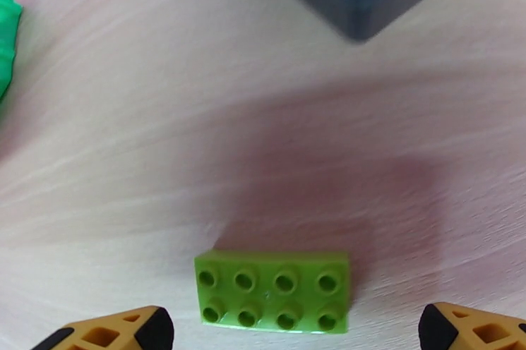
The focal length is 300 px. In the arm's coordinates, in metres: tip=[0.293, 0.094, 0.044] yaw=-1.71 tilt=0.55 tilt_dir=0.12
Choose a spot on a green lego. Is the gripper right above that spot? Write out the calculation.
Green lego: pixel (273, 291)
Spot straight below the gripper: (304, 310)
Error right in the image ≈ -0.012 m
Error up in the image ≈ 0.007 m
Image right, in the arm's axes = (cos(yaw), sin(yaw)) = (cos(-1.71), sin(-1.71)) = (-0.139, -0.990)
Image up, in the arm's axes = (-sin(yaw), cos(yaw)) = (0.990, -0.139)
Move = error right × image right + error up × image up = -0.012 × (-0.139, -0.990) + 0.007 × (0.990, -0.139) = (0.009, 0.011) m
Target = tip + move = (0.293, 0.094) + (0.009, 0.011) = (0.302, 0.105) m
Length of the move = √(0.009² + 0.011²) = 0.014 m
Lined up (within 0.02 m)? 0.014 < 0.02, so yes
